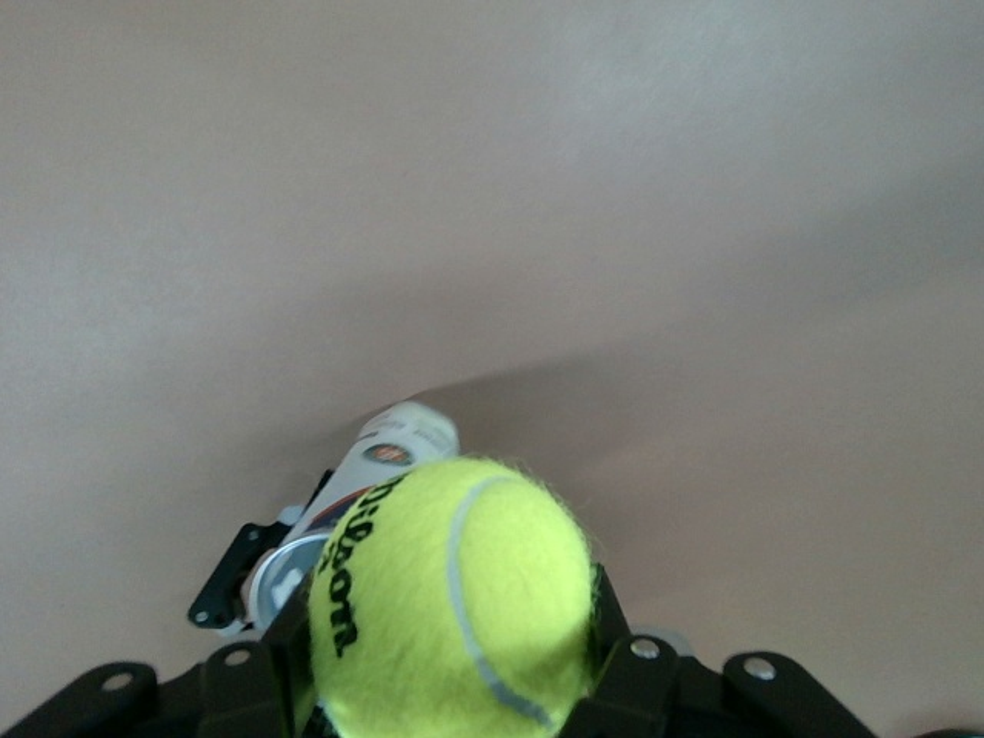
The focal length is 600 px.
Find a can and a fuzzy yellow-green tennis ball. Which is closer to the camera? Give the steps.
Can: pixel (408, 437), depth ~ 35.7 cm
Fuzzy yellow-green tennis ball: pixel (452, 583), depth ~ 11.7 cm
Comparison: 11.7 < 35.7
Closer to the camera: fuzzy yellow-green tennis ball
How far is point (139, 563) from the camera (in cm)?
47.6
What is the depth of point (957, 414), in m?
0.43
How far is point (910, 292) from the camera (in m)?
0.41
